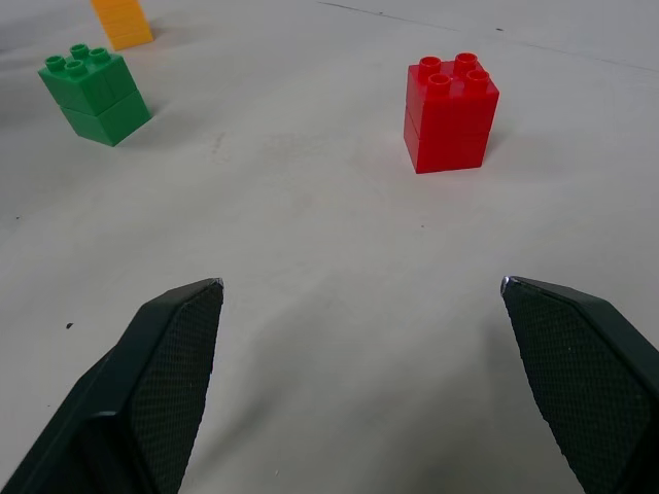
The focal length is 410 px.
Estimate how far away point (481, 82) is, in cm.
15.2
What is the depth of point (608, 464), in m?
0.065
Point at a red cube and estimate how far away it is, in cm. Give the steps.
Position in the image: (449, 112)
Edges: (451, 60), (451, 170)
Size in pixels = 170 - 60 = 110 px
Actual size ~ 4.6 cm
Depth = focal length * actual size / size in pixels = 410 * 4.6 / 110 = 17.1 cm
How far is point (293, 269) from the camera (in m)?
0.144
